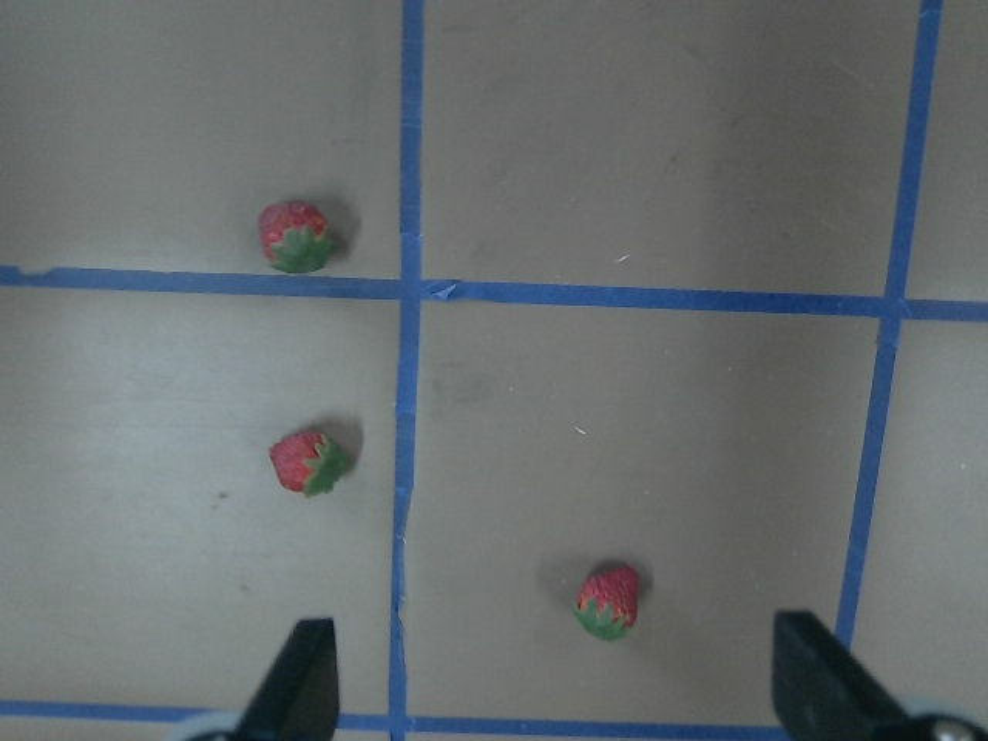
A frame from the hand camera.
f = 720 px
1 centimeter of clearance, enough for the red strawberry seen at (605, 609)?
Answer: no
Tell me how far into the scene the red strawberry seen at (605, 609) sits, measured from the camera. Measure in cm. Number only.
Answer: 35.2
